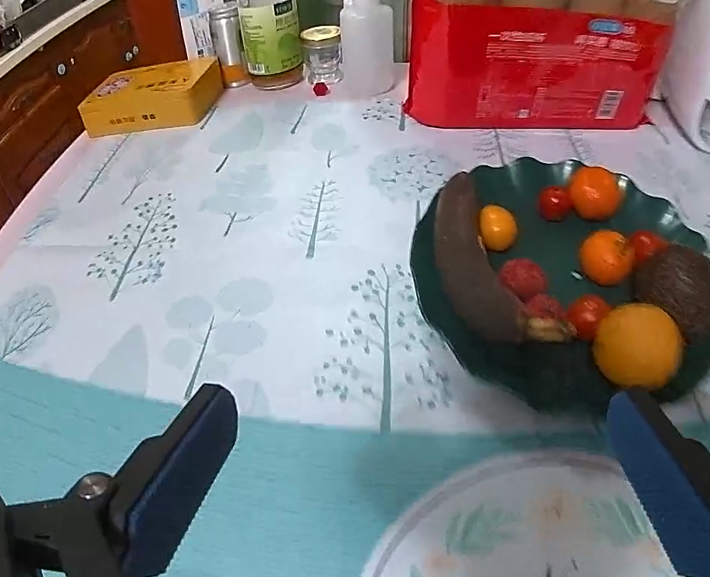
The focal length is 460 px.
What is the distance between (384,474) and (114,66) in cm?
180.8

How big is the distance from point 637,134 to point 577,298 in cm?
28.8

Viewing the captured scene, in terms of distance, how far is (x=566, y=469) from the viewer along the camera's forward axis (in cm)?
22.7

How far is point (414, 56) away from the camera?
1.310 ft

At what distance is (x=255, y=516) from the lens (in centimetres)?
22.8

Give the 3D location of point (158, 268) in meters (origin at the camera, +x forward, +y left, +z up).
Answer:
(0.354, 0.162, 0.015)

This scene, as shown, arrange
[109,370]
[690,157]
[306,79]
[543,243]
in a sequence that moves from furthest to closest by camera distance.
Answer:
[306,79], [690,157], [543,243], [109,370]

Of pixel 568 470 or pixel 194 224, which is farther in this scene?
pixel 194 224

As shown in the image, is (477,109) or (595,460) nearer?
(595,460)

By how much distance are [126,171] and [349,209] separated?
268 millimetres

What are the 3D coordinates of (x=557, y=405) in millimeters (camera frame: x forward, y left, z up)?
(231, -110, -66)

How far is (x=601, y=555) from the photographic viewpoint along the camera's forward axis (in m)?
0.19

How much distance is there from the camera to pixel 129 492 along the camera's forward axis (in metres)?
0.07

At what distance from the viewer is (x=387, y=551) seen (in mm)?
211

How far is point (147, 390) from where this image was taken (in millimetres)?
283

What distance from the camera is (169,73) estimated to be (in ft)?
1.67

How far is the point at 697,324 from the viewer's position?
23.0 centimetres

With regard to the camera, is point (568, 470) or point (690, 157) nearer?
point (568, 470)

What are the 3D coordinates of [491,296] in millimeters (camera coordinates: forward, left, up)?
(264, -81, -5)

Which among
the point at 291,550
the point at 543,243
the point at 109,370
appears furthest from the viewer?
the point at 543,243

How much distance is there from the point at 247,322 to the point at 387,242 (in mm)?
123

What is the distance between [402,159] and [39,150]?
131.2 cm
